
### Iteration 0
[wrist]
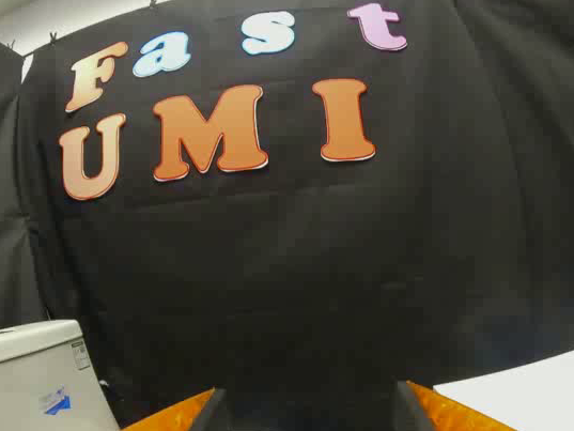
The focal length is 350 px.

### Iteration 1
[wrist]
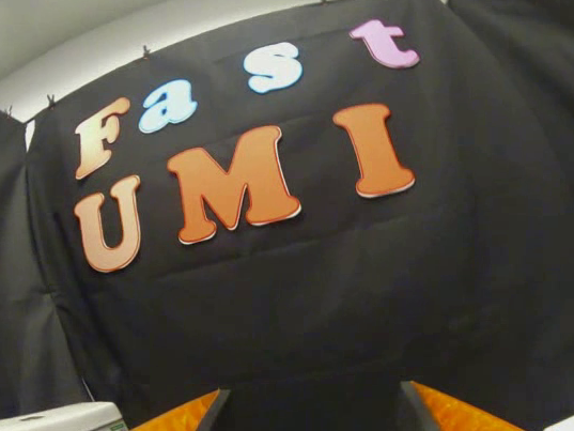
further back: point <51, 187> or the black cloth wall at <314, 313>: Point <51, 187>.
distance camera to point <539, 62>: 865 millimeters.

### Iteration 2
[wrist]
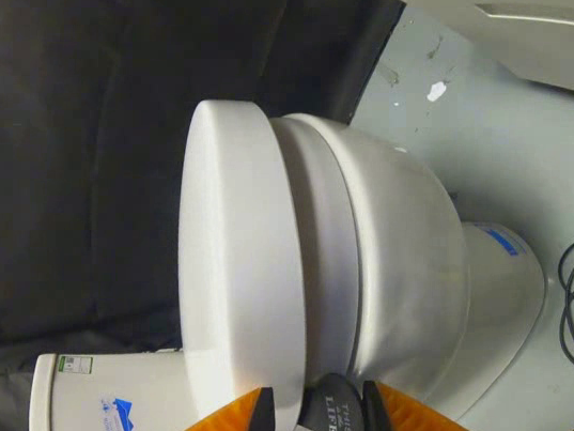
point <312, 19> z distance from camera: 1001 millimeters.

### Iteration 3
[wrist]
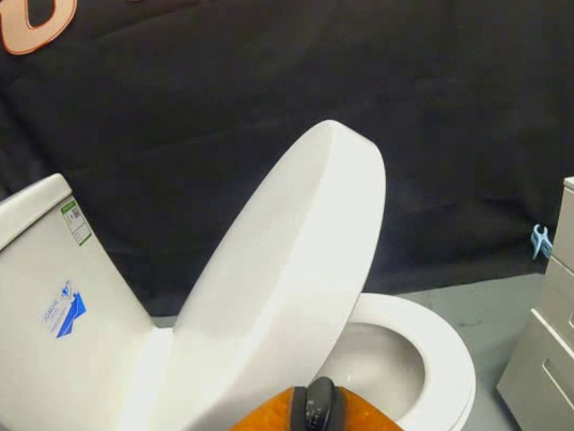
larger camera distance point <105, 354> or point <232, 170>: Point <232, 170>.
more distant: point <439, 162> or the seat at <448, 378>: Point <439, 162>.

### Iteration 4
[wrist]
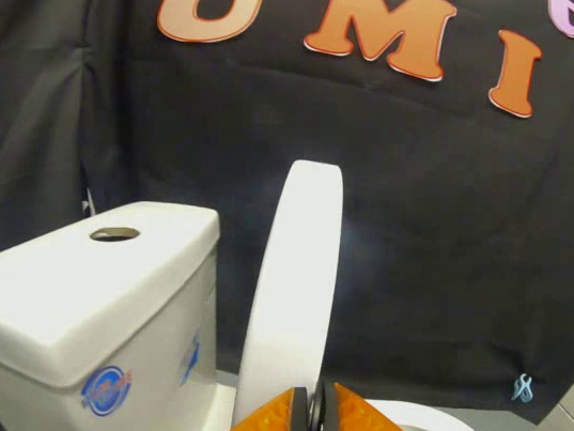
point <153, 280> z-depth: 268 millimeters.

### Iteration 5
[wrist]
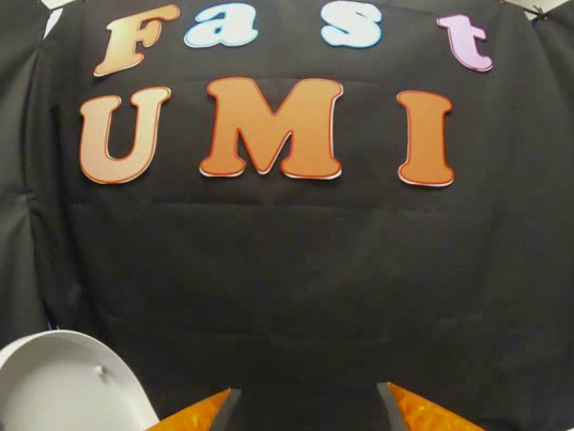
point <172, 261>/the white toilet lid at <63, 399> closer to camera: The white toilet lid at <63, 399>.
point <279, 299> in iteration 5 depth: 1017 millimeters.
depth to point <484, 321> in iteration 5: 955 millimeters.
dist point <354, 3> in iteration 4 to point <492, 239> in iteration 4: 998 millimeters.
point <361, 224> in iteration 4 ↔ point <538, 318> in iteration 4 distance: 902 millimeters.
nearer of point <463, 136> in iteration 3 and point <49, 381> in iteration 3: Point <49, 381> in iteration 3.
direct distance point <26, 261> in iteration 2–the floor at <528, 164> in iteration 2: 1390 millimeters.
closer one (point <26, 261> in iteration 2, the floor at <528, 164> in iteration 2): The floor at <528, 164> in iteration 2.
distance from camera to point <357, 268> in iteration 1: 1007 millimeters.
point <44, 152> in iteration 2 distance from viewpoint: 822 millimeters.
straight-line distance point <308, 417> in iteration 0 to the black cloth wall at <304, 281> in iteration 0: 659 millimeters.
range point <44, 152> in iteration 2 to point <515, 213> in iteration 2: 1156 millimeters.
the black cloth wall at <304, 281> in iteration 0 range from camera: 1147 millimeters.
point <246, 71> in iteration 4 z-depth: 945 millimeters.
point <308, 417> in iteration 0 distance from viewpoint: 1142 millimeters.
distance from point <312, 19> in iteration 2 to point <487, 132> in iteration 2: 833 millimeters.
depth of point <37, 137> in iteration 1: 1475 millimeters.
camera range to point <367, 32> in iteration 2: 1093 millimeters.
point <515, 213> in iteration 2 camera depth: 424 millimeters.
